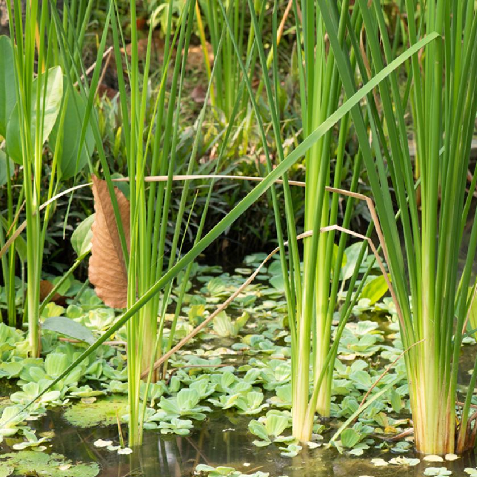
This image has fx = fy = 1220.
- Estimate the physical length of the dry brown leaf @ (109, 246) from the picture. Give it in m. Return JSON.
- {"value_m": 0.22}
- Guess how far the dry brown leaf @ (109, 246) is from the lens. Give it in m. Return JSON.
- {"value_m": 2.10}
